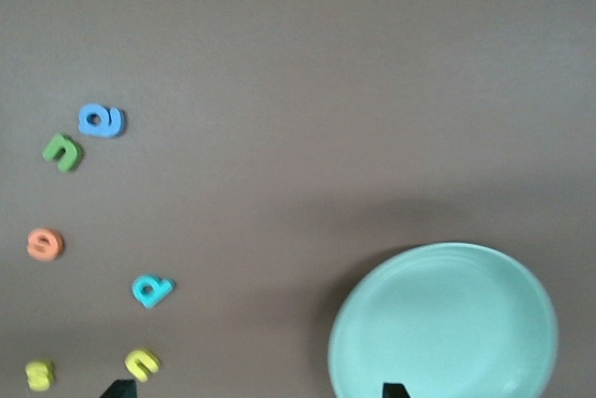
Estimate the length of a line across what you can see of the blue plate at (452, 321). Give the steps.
Physical size ~ 19.9 cm
Edges: (331, 335), (556, 348)
Apparent size = sqrt((556 - 331)**2 + (348 - 335)**2) = 225 px
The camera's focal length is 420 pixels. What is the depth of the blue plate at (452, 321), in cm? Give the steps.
Depth = focal length * physical size / apparent size = 420 * 19.9 / 225 = 37.1 cm
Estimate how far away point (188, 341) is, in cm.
38.0
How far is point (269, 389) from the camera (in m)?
0.392
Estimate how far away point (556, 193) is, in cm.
36.0
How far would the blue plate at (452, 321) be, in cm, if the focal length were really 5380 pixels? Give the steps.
Depth = focal length * physical size / apparent size = 5380 * 19.9 / 225 = 475.8 cm
